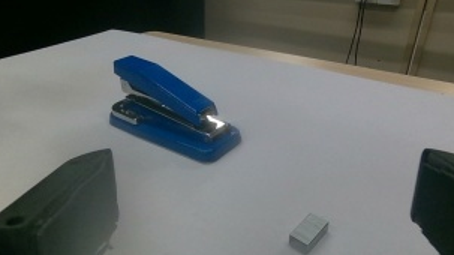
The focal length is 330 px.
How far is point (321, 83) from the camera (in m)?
0.401
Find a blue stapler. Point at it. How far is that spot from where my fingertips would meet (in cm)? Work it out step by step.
Where the fingertips would meet: pixel (260, 159), depth: about 11.2 cm
Blue stapler: pixel (165, 113), depth: about 28.7 cm
Ahead = object depth - fingertip depth = 28.7 - 11.2 = 17.5 cm
Right of the fingertips: about -7.0 cm
Down from the fingertips: about -3.1 cm
Distance = sqrt(ahead^2 + right^2 + down^2) = sqrt(17.5^2 + (-7.0)^2 + (-3.1)^2) = 19.1 cm
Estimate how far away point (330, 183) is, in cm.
23.7
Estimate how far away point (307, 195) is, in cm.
22.6
